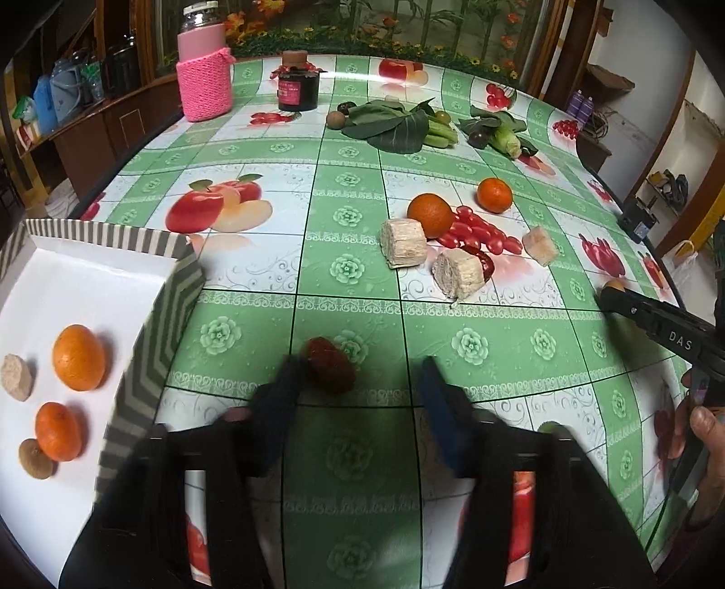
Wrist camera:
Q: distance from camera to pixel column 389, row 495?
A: 9.6 centimeters
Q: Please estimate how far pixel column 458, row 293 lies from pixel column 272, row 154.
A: 21.3 centimeters
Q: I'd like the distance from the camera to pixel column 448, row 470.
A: 10.4 centimeters
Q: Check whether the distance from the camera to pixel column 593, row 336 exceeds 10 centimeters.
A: Yes
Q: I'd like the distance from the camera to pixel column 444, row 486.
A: 9.9 centimeters
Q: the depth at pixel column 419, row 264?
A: 17.4 centimeters
